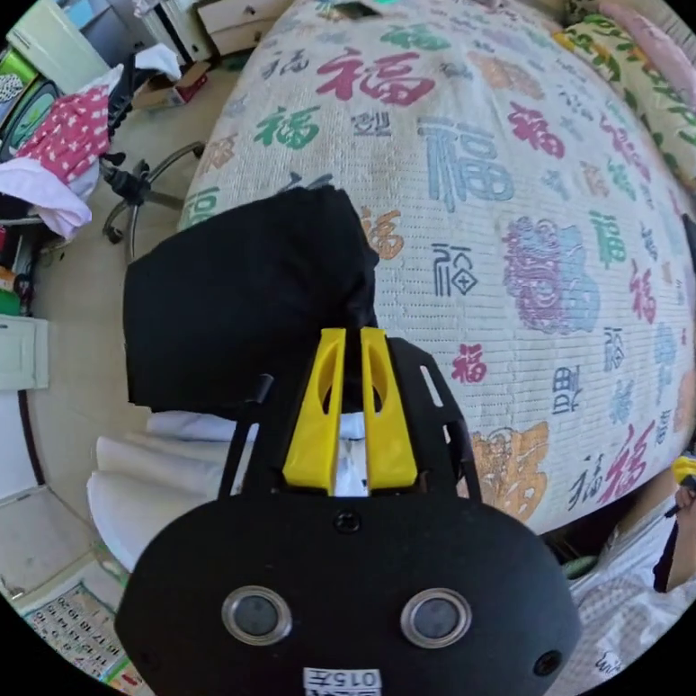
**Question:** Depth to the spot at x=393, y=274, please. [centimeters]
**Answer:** about 28.2 centimeters

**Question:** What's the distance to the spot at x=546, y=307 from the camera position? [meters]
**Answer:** about 0.277 meters

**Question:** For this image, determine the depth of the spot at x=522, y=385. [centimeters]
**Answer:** about 28.5 centimeters

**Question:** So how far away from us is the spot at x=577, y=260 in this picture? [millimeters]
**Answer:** about 271 millimeters

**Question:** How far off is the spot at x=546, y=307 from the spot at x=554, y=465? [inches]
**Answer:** about 9.4 inches

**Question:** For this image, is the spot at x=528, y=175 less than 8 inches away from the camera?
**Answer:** no

